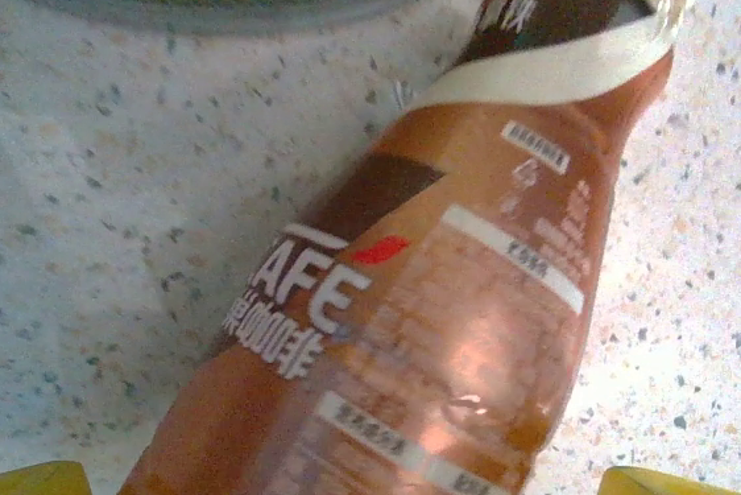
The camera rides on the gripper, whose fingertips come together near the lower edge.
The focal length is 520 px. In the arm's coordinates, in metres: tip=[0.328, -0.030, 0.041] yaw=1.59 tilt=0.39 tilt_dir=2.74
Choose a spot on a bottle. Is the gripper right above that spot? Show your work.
Bottle: pixel (336, 467)
Going straight down, the gripper lands at: (321, 428)
Error right in the image ≈ -0.006 m (measured parallel to the ground, though from here the point appears right of the landing spot)
Error up in the image ≈ 0.017 m (measured parallel to the ground, though from here the point appears below the landing spot)
Image right, in the arm's axes = (cos(yaw), sin(yaw)) = (cos(1.59), sin(1.59)) = (-0.019, 1.000)
Image up, in the arm's axes = (-sin(yaw), cos(yaw)) = (-1.000, -0.019)
Move = error right * image right + error up * image up = -0.006 * (-0.019, 1.000) + 0.017 * (-1.000, -0.019) = (-0.017, -0.006) m
New position = tip + move = (0.328, -0.030) + (-0.017, -0.006) = (0.311, -0.036) m
Distance to move = sqrt((-0.017)^2 + (-0.006)^2) = 0.018 m
Lined up (within 0.02 m)? 0.018 < 0.02, so yes
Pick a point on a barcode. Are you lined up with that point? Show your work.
Barcode: pixel (547, 151)
Going straight down, the gripper lands at: (321, 428)
Error right in the image ≈ 0.027 m
Error up in the image ≈ 0.057 m
Image right, in the arm's axes = (cos(yaw), sin(yaw)) = (cos(1.59), sin(1.59)) = (-0.019, 1.000)
Image up, in the arm's axes = (-sin(yaw), cos(yaw)) = (-1.000, -0.019)
Move = error right * image right + error up * image up = 0.027 * (-0.019, 1.000) + 0.057 * (-1.000, -0.019) = (-0.058, 0.026) m
New position = tip + move = (0.328, -0.030) + (-0.058, 0.026) = (0.270, -0.004) m
Distance to move = sqrt((-0.058)^2 + 0.026^2) = 0.064 m
Lined up (within 0.02 m)? 0.064 >= 0.02, so no
